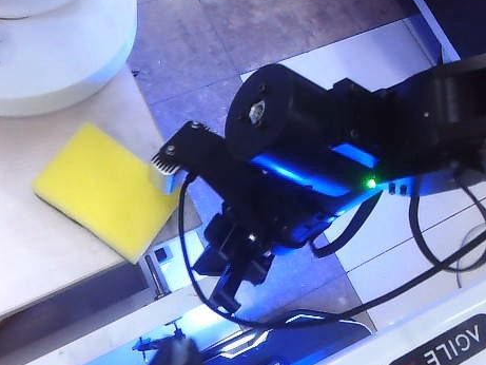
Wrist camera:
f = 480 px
Question: Splitting the photo into two halves along a vertical line through the gripper, is the yellow cleaning sponge found in the right or left part?
Answer: left

Question: If only the left half of the picture were kept, would the yellow cleaning sponge be cropped out?
Answer: no

